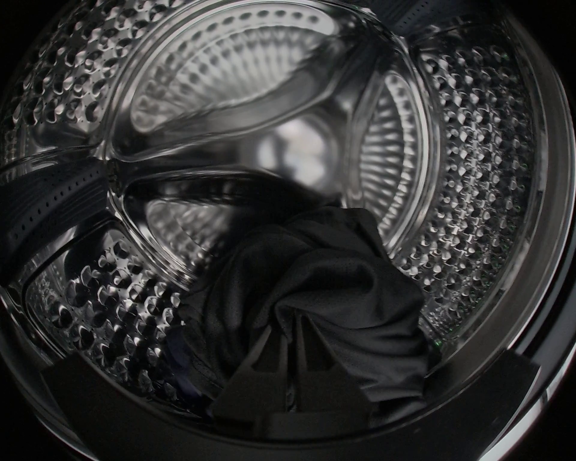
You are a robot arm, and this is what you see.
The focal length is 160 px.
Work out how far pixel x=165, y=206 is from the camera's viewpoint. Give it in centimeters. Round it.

17 centimeters

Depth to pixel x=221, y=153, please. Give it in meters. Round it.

0.14 meters

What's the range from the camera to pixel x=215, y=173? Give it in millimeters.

147 millimeters

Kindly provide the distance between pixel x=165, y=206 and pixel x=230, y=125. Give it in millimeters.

129 millimeters

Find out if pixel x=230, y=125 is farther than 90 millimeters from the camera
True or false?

True

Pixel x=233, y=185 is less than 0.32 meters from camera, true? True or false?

True

